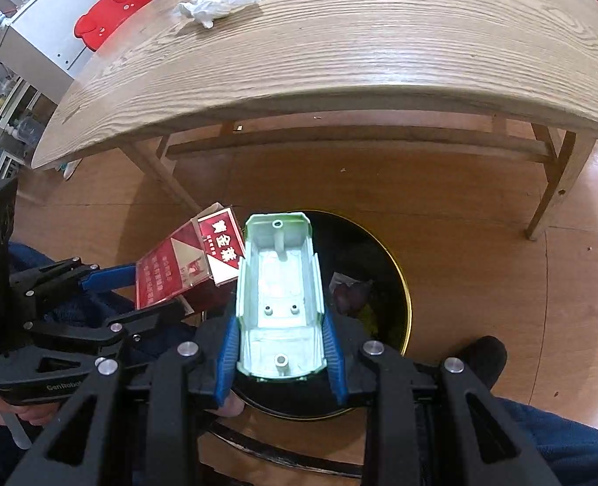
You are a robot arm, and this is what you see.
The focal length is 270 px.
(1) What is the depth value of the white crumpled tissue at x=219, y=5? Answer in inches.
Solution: approximately 6.5 in
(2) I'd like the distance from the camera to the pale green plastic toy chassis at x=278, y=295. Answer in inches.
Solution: approximately 4.6 in
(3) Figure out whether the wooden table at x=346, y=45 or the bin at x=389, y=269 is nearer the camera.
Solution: the wooden table
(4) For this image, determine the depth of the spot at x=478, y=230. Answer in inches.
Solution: approximately 18.4 in
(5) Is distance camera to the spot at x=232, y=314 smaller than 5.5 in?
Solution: yep
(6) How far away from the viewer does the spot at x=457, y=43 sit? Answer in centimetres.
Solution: approximately 10.3 cm
